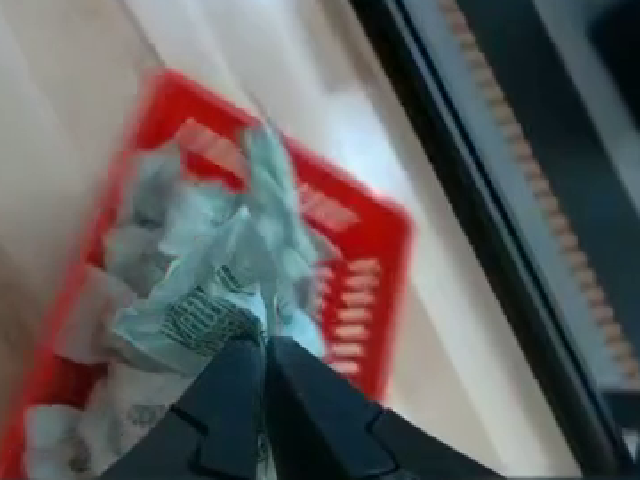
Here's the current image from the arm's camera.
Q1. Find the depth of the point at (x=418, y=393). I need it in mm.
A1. 288 mm

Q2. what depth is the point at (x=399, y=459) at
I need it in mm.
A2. 64 mm

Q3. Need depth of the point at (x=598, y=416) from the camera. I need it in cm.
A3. 34.0 cm

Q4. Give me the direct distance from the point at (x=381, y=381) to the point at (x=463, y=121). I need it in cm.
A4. 17.6 cm

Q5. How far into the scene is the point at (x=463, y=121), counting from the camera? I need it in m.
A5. 0.329 m

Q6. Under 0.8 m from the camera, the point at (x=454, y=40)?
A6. no

